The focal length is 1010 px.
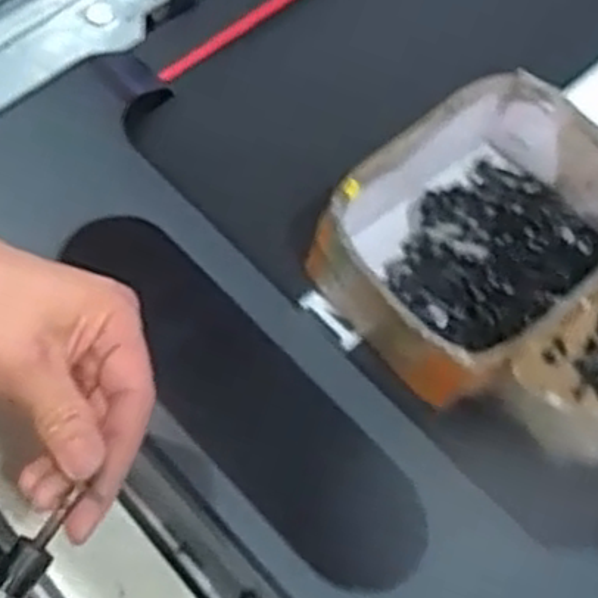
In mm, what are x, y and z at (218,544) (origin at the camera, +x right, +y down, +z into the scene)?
(-45, 134, 555)

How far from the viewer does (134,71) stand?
693 mm

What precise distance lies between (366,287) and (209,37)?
27.0 cm

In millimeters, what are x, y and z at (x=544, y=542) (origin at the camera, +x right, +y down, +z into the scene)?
(132, 132, 566)

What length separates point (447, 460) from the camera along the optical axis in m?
0.584

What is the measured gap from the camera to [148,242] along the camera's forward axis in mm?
614

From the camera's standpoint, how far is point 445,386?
602 millimetres

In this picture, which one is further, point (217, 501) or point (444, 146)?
point (444, 146)

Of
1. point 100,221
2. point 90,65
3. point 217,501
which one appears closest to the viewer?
point 217,501

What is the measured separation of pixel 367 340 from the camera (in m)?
0.624

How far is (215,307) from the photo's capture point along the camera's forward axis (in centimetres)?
60.4

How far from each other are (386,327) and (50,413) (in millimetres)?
243

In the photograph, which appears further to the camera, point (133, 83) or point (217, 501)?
point (133, 83)

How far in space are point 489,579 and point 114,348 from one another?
0.249 meters

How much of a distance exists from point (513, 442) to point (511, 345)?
0.245 feet

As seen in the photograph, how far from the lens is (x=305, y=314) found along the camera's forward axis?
621 mm

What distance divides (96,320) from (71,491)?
2.87 inches

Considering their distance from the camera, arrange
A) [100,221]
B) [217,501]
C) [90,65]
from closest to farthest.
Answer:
[217,501]
[100,221]
[90,65]

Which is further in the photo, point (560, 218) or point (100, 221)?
point (560, 218)

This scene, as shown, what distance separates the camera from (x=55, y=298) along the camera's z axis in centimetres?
42.8

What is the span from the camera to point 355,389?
596mm

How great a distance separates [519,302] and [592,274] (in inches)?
2.23

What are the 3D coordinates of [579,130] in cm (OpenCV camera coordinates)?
(17.3, -10.5, 64.9)
